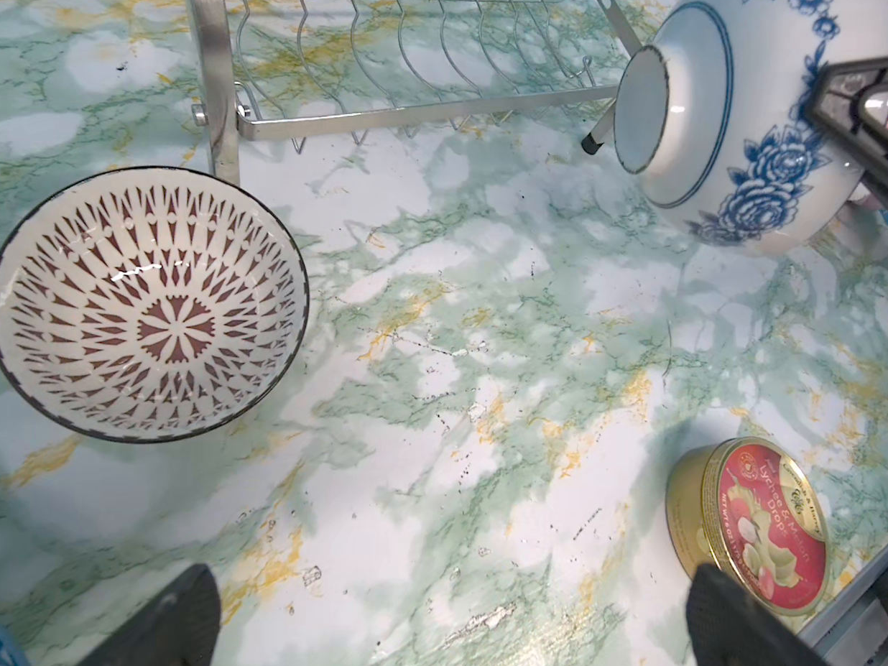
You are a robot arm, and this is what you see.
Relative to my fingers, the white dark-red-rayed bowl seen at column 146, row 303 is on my left.
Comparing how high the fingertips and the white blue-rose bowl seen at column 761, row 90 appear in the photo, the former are lower.
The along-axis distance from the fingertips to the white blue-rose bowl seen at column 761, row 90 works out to 119 mm.
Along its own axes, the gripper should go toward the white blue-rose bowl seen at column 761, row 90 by 110 mm right and 78 mm up.
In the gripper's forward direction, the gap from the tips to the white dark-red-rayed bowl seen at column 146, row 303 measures 151 mm.
